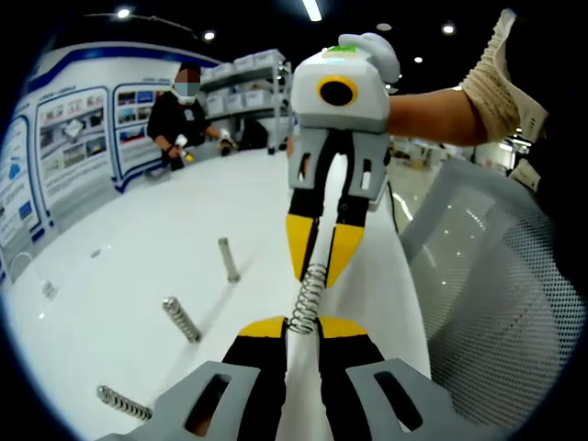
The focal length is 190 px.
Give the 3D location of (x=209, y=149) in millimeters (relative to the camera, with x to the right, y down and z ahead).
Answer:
(-719, -625, 1422)

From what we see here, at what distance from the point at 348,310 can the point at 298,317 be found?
0.09m

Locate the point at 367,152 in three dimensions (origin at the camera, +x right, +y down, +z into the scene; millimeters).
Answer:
(56, -56, 139)

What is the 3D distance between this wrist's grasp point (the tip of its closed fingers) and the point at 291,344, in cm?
5.8

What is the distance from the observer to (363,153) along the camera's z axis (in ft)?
0.46

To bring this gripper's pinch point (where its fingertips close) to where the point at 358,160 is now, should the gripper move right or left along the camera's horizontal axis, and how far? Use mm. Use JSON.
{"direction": "right", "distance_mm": 45}

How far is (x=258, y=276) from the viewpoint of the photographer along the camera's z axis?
0.23m

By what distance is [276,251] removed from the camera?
0.28 m

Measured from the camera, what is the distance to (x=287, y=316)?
0.18 meters

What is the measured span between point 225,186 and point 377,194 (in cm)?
56.9

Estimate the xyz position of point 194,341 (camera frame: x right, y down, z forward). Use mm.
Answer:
(-97, 111, 143)

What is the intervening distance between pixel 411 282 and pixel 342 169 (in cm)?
61.8

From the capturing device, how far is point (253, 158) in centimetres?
115.1

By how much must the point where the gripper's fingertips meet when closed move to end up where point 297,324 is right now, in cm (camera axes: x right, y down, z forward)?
(-0.3, 0.4, -0.6)

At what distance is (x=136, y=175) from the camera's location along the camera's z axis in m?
1.61

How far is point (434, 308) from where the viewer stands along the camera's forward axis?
0.572ft

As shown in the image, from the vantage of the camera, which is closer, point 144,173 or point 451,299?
point 451,299

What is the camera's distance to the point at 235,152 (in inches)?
61.73

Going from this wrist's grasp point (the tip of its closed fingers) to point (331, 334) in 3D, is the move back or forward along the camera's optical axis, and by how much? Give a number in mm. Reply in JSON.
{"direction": "back", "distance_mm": 36}

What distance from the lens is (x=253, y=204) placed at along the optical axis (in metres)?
0.44

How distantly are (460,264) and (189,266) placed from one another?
35.8 cm

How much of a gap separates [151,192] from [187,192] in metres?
0.28

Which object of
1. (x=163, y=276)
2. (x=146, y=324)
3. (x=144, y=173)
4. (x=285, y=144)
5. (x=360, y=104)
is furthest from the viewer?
(x=285, y=144)

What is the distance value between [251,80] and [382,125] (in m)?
2.95

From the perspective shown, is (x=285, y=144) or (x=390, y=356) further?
(x=285, y=144)

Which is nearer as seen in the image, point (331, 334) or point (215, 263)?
point (331, 334)

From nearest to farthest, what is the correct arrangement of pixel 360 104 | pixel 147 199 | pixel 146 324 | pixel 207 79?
pixel 360 104
pixel 146 324
pixel 147 199
pixel 207 79
